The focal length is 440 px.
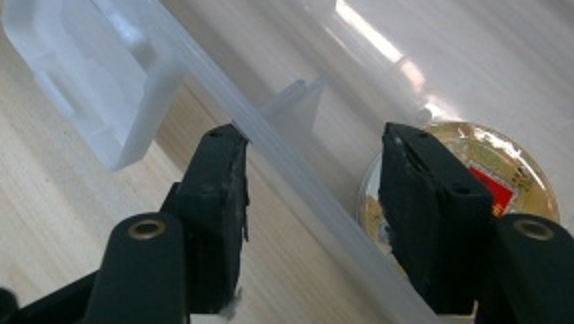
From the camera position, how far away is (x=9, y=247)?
17.6 cm

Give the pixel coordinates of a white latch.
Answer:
(81, 83)

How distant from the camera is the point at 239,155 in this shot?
0.09m

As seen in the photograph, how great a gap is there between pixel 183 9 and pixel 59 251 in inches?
4.68

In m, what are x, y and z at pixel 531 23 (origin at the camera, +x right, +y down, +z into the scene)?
(0.114, -0.065, 0.201)

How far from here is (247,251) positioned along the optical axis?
0.18m

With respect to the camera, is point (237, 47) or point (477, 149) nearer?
point (477, 149)

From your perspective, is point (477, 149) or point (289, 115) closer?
point (477, 149)

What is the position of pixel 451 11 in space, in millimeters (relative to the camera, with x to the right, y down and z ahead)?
(77, -71, 202)

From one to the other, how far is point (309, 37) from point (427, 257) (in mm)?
139

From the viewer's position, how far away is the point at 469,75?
0.640ft

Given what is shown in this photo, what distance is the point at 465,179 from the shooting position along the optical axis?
79 mm

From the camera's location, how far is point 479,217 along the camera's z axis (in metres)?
0.07

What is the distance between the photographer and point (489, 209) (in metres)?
0.07

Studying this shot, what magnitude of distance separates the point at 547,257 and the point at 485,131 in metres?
0.11

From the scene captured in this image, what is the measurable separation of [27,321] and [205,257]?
0.03 metres

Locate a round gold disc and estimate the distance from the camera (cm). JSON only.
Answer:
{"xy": [507, 165], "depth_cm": 15.9}

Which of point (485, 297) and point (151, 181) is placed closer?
point (485, 297)

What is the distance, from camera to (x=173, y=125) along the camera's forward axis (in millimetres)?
188
